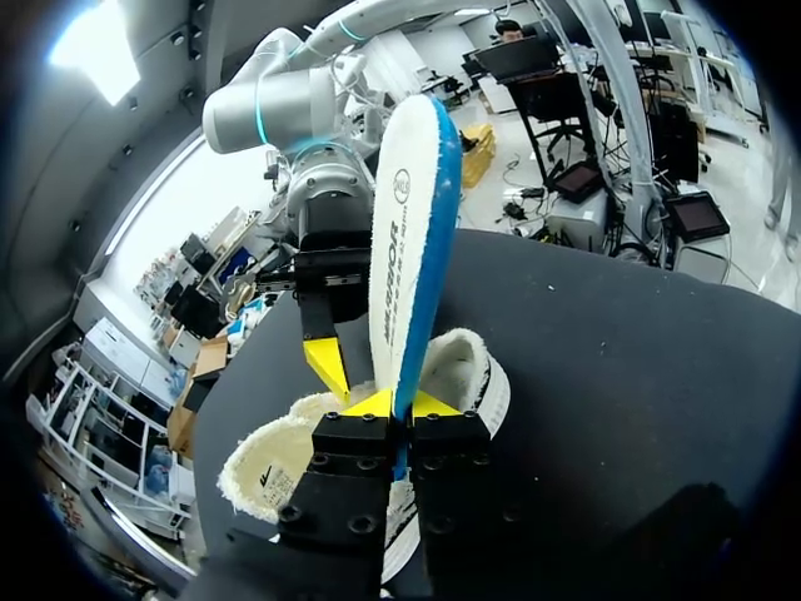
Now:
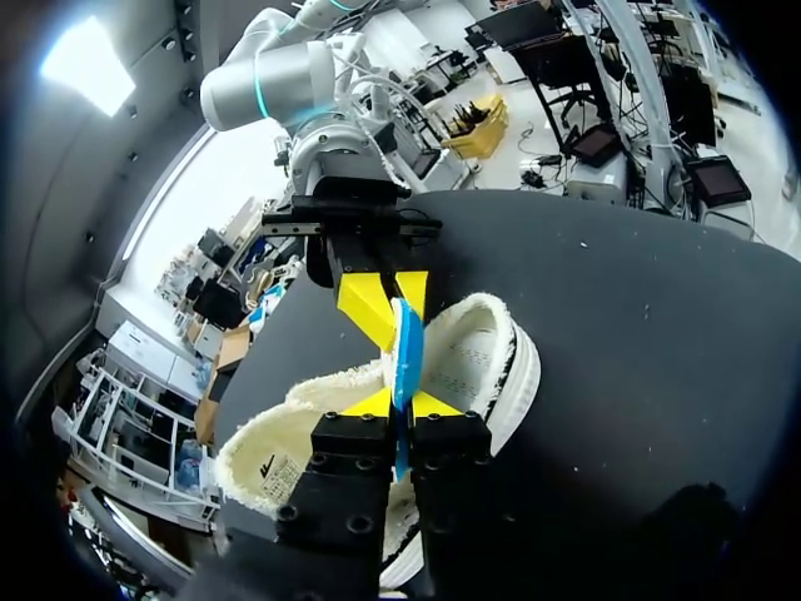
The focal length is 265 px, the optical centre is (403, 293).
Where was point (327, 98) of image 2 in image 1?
[325, 130]
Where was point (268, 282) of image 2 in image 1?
[249, 295]
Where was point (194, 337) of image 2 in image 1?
[170, 342]
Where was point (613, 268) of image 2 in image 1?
[577, 310]
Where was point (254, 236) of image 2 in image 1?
[236, 246]
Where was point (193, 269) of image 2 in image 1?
[173, 273]
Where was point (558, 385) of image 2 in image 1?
[522, 408]
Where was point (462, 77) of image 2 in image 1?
[454, 103]
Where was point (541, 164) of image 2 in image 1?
[523, 196]
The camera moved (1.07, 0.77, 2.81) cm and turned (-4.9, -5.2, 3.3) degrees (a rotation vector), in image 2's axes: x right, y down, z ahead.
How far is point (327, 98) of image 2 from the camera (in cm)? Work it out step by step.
Same point in image 1: (325, 130)
Lens distortion: too large to triangulate
Depth by eye ≈ 23.6 cm
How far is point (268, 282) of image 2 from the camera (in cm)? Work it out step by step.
Same point in image 1: (249, 295)
Lens distortion: too large to triangulate
Depth by eye ≈ 128.9 cm
